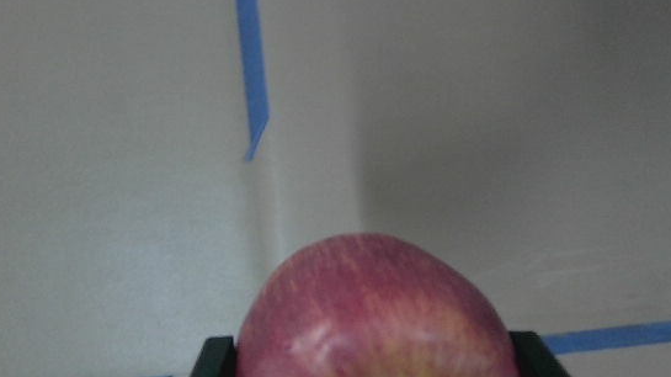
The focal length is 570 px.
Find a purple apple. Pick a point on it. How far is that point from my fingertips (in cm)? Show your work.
Where the fingertips would meet: at (368, 359), depth: about 16.0 cm
Purple apple: at (368, 348), depth: about 12.0 cm
Forward = object depth - fingertip depth = 12.0 - 16.0 = -4.0 cm
Right of the fingertips: about -0.3 cm
Down from the fingertips: about -1.7 cm
Straight-line distance = sqrt(forward^2 + right^2 + down^2) = sqrt((-4.0)^2 + (-0.3)^2 + (-1.7)^2) = 4.4 cm
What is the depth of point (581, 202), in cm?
26.8
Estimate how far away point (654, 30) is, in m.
0.26
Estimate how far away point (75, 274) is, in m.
0.28
